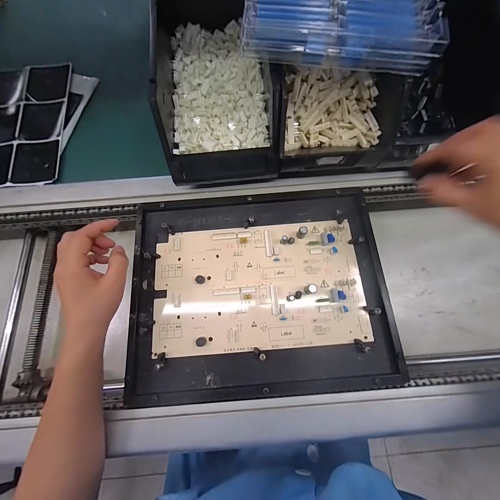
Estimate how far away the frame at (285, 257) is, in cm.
30.9
